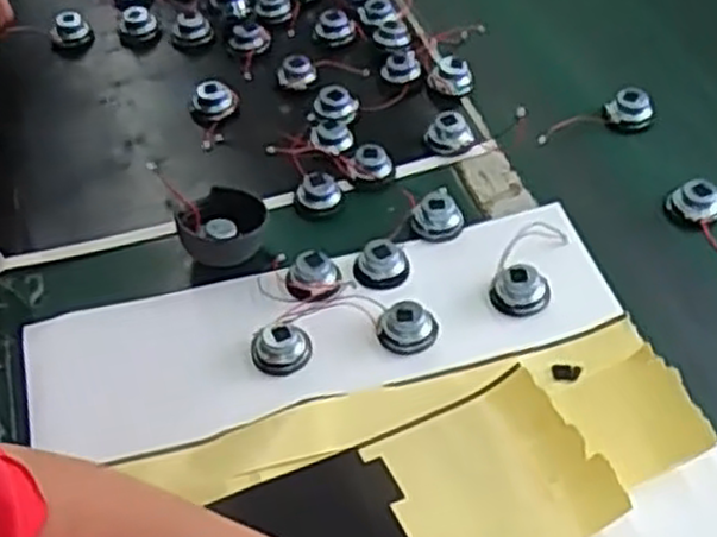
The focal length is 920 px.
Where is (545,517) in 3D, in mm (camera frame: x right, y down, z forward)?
(97, 130, 477)

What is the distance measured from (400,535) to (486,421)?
84 millimetres

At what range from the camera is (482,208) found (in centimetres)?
65.4

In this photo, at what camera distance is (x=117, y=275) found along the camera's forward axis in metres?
0.632

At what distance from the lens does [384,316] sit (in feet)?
1.901

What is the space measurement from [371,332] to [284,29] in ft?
1.182

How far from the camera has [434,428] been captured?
20.81 inches

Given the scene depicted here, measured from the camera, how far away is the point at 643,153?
70.6 centimetres

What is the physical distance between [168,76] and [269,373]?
0.333 meters

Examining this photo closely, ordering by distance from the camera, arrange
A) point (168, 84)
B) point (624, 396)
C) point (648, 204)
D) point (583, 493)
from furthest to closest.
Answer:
point (168, 84) → point (648, 204) → point (624, 396) → point (583, 493)

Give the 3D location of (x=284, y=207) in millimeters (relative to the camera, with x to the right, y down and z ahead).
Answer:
(-53, -43, 661)

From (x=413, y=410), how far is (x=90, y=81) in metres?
0.442

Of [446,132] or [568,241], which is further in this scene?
[446,132]

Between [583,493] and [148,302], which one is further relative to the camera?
[148,302]

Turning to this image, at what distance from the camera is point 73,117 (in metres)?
0.755

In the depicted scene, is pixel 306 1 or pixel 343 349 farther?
pixel 306 1

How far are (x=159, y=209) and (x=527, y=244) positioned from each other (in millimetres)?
257

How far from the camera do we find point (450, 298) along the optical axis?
600mm

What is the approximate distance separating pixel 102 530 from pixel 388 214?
324 millimetres

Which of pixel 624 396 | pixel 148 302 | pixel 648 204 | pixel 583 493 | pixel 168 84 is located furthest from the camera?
pixel 168 84

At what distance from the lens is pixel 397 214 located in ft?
2.144

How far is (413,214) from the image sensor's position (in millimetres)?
640

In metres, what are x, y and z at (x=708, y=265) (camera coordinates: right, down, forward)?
(0.235, 0.000, 0.642)
